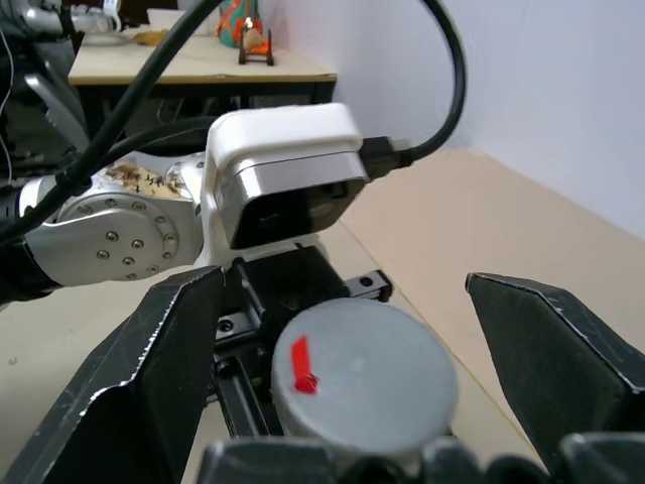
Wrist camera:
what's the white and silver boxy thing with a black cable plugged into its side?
it looks like a camera mounted on the other robot arm.
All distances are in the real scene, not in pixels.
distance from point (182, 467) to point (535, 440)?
about 0.067 metres
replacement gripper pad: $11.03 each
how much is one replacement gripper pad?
$11.03 each
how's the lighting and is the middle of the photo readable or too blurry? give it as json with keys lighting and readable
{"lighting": "bright enough indoors", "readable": true}
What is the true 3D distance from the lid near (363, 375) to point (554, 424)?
about 0.045 metres
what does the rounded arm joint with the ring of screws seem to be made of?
it seems to be made of silvery metal.
